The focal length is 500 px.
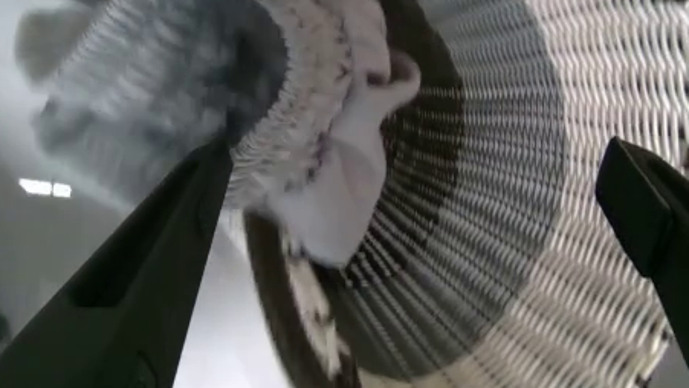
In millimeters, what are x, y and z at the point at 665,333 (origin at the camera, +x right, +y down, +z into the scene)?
(251, 110, 373)

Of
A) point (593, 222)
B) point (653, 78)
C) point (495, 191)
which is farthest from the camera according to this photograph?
point (495, 191)

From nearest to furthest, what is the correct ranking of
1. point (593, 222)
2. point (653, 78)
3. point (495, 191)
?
1. point (653, 78)
2. point (593, 222)
3. point (495, 191)

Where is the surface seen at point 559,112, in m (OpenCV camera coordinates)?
(0.203, -0.077, 0.449)

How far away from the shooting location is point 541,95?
45.9 cm

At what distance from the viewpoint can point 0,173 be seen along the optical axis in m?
0.56

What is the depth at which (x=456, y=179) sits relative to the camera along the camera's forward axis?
1.960 ft

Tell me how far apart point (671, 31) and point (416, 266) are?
14.99 inches

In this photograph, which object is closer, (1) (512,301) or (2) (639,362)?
(2) (639,362)

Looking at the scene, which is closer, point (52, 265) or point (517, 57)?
point (517, 57)

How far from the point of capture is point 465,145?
1.912 feet

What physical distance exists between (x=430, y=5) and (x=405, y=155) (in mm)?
204

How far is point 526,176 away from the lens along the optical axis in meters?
0.50

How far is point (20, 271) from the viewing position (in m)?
0.59

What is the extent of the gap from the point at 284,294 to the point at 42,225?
1.667 feet

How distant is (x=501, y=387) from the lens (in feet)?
1.49

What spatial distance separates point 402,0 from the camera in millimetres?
523

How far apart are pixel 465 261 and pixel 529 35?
0.839 ft

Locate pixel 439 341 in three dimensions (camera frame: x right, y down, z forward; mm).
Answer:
(99, 153, 517)

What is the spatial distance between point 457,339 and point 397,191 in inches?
8.41

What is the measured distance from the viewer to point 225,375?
2.400ft

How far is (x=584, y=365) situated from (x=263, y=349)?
1.572 feet

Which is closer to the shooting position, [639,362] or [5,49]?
[639,362]
